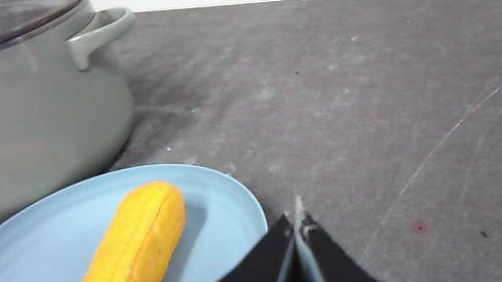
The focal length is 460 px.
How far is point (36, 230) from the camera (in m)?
0.324
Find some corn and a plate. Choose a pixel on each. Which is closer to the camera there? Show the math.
Corn: at (134, 244), depth: about 26.2 cm
Plate: at (22, 270), depth: about 30.6 cm
Depths: 26.2 < 30.6
Closer to the camera: corn
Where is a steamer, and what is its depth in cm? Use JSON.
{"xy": [32, 111], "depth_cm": 31.6}
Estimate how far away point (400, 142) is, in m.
0.373
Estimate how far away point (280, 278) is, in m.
0.094
